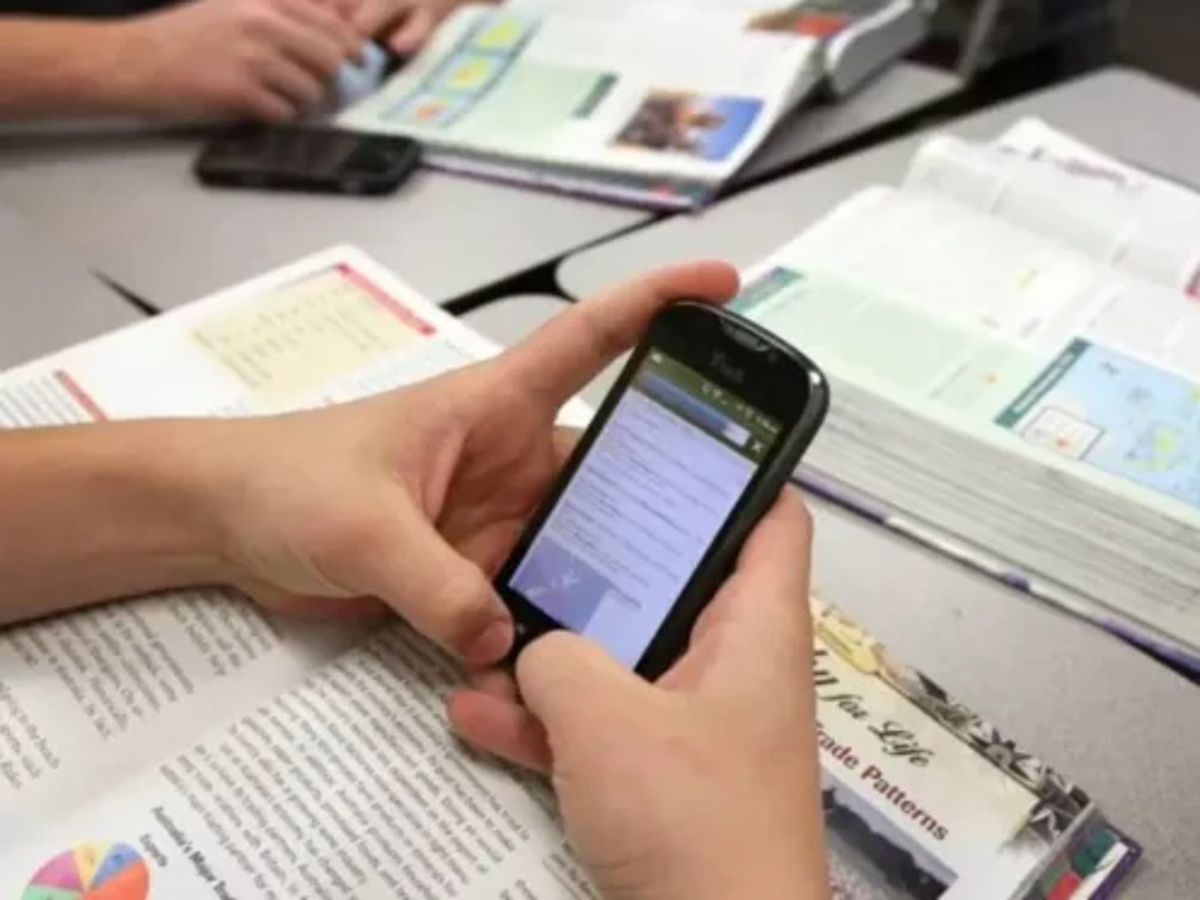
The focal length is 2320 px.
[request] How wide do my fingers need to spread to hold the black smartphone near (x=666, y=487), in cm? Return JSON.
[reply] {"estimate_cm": 4.8}
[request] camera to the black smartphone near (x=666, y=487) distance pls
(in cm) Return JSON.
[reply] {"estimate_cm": 59.7}
